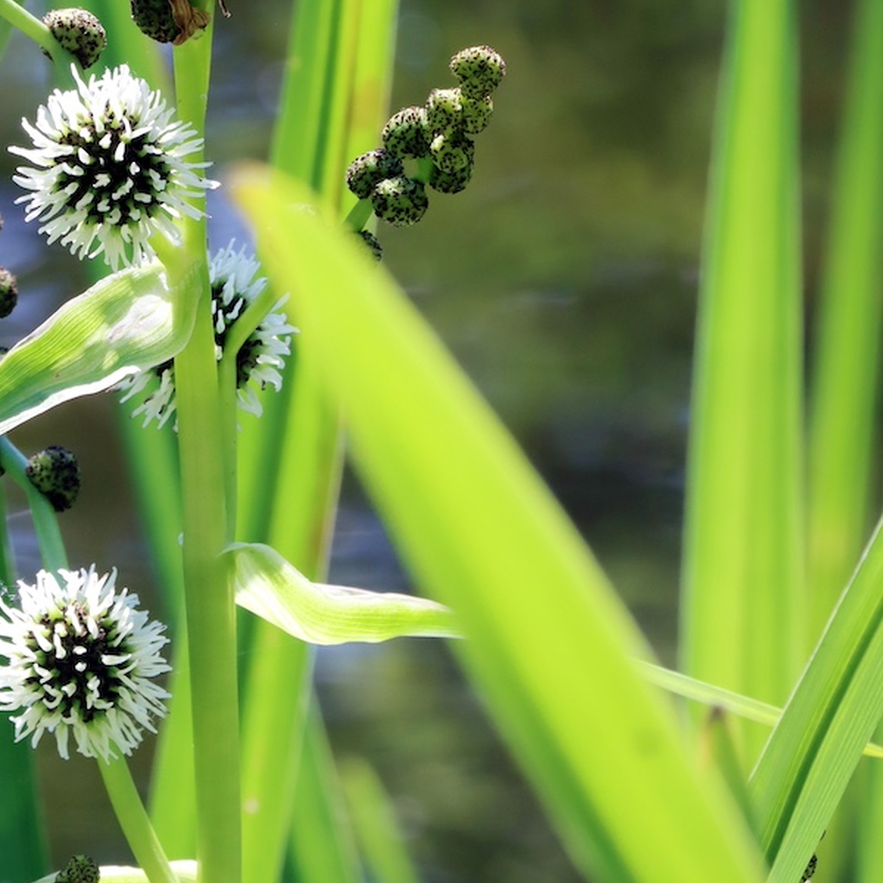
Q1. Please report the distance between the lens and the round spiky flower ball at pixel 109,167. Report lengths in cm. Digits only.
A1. 24.3

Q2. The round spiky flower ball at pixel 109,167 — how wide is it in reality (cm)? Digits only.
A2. 1.9

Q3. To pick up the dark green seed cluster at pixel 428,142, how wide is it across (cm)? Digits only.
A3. 1.0

